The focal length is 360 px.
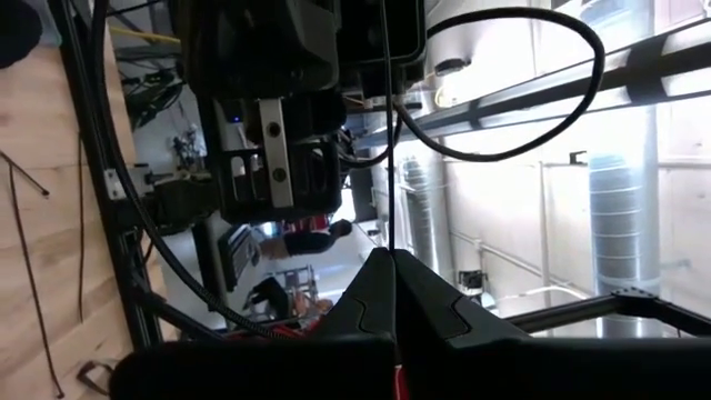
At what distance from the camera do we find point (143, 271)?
65.5 centimetres

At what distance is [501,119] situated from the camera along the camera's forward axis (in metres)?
1.986

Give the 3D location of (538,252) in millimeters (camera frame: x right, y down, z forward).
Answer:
(1419, 389, 2821)

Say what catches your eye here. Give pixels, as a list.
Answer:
- thin black strip (391, 200)

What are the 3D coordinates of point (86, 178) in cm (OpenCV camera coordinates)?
(-43.5, -4.0, 56.8)

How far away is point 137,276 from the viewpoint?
0.633 metres

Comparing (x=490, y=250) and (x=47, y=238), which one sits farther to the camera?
(x=490, y=250)

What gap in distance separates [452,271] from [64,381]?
4.055 metres

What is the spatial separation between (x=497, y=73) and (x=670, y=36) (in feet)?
6.835

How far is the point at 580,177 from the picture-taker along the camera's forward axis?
91.91 inches

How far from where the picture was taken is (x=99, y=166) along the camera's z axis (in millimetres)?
584

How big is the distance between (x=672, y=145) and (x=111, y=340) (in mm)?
2286

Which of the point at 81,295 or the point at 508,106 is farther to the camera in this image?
the point at 508,106

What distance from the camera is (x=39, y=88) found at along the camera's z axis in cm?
49.7

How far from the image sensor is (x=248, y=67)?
14.0cm

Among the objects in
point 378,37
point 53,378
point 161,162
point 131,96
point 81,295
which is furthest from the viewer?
point 161,162

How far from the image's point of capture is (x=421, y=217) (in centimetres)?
416.1

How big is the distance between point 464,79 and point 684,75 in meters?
2.673
